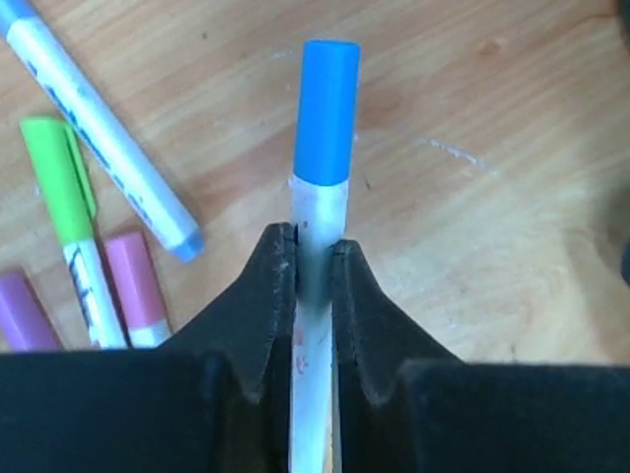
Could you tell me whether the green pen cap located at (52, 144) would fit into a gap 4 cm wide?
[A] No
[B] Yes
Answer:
[B]
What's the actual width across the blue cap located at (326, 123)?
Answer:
1.2 cm
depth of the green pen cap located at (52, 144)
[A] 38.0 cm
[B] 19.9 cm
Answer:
[B]
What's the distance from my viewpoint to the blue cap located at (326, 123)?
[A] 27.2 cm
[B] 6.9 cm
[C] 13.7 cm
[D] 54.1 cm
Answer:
[C]
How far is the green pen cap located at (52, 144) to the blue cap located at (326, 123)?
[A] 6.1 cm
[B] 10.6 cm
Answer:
[B]
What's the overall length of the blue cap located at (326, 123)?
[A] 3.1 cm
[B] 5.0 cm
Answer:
[A]
